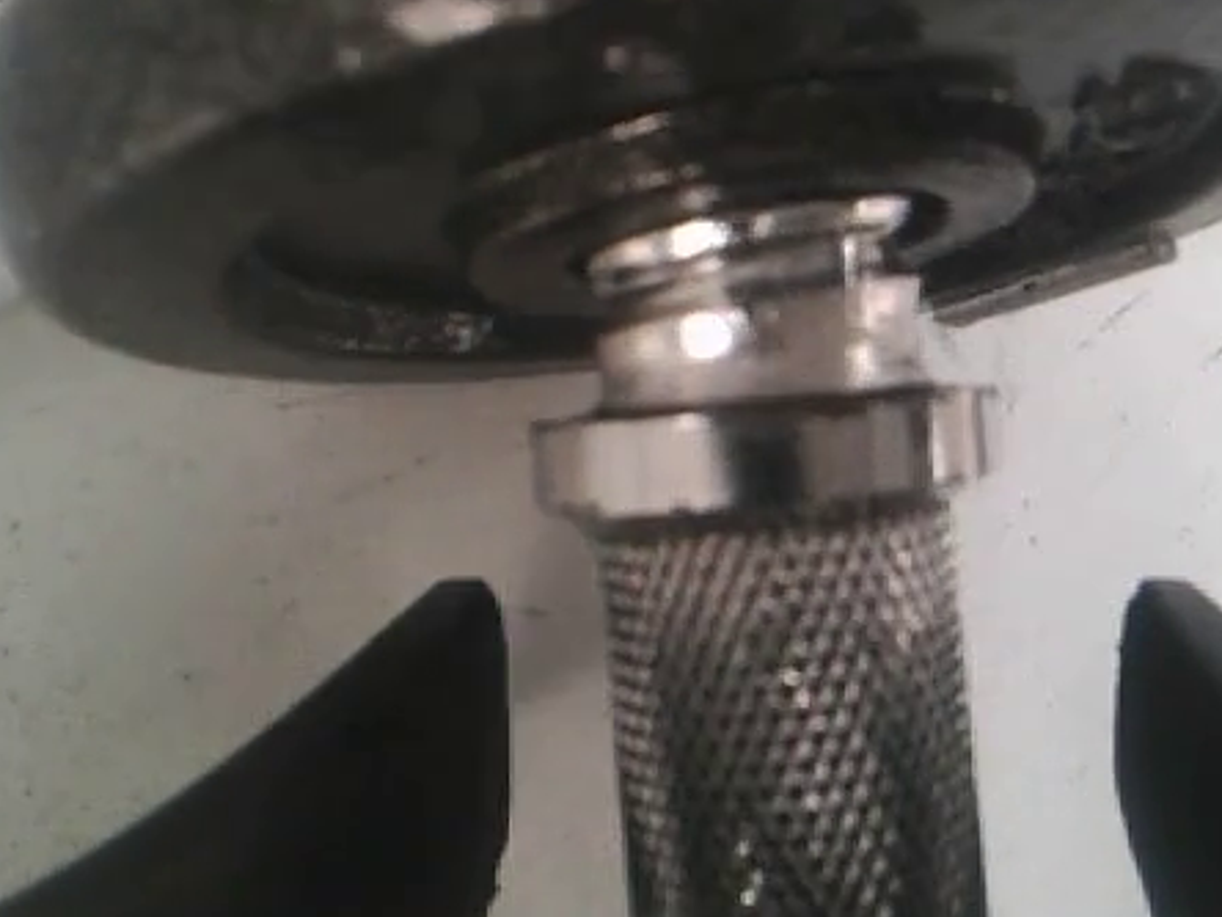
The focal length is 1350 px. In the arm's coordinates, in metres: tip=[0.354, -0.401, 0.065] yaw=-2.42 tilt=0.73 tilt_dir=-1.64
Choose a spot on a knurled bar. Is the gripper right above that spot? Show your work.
Knurled bar: at (788, 761)
Going straight down, the gripper lands at: (683, 650)
Error right in the image ≈ -0.022 m (measured in the arm's xy plane; from this camera angle, the point appears right of the landing spot)
Error up in the image ≈ 0.001 m
Image right, in the arm's axes = (cos(yaw), sin(yaw)) = (cos(-2.42), sin(-2.42)) = (-0.751, -0.661)
Image up, in the arm's axes = (-sin(yaw), cos(yaw)) = (0.661, -0.751)
Move = error right · image right + error up · image up = -0.022 · (-0.751, -0.661) + 0.001 · (0.661, -0.751) = (0.017, 0.014) m
Target = tip + move = (0.354, -0.401) + (0.017, 0.014) = (0.371, -0.387) m
Length of the move = √(0.017² + 0.014²) = 0.022 m
Lined up (within 0.02 m)? 0.022 ≥ 0.02, so no
